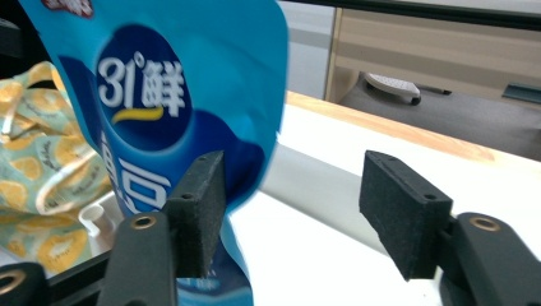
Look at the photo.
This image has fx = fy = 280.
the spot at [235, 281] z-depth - 16.9 centimetres.
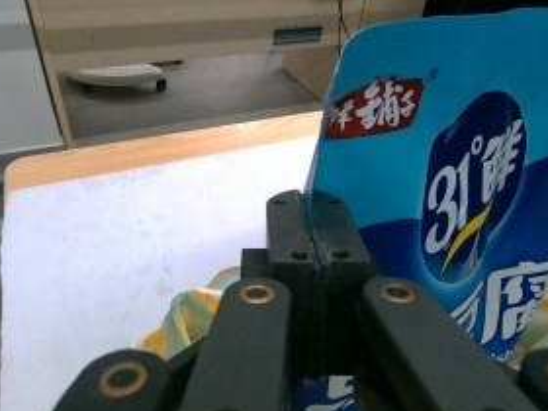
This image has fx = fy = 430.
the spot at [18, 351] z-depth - 29.2 centimetres.
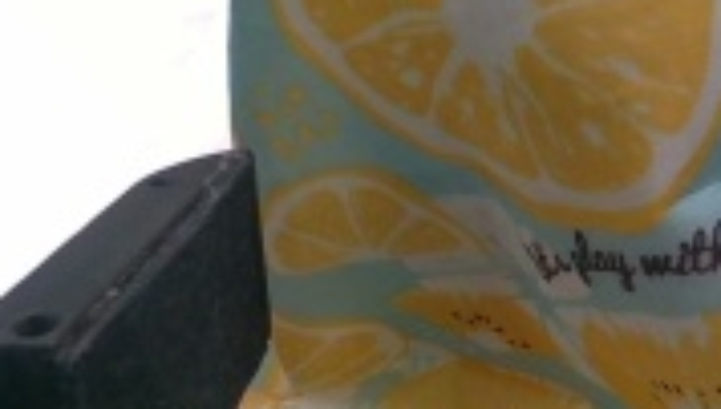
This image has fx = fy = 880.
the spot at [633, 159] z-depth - 9.4 centimetres.
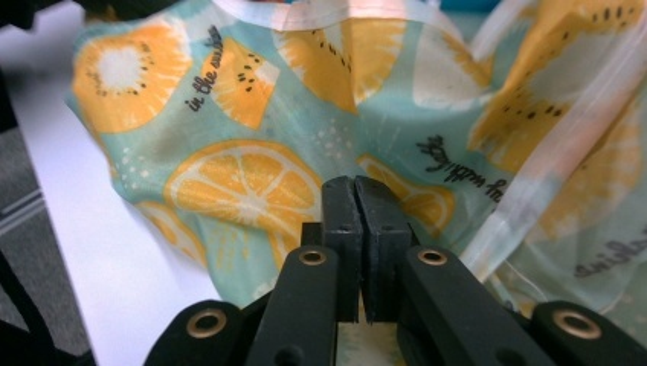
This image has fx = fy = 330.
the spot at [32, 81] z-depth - 19.2 centimetres.
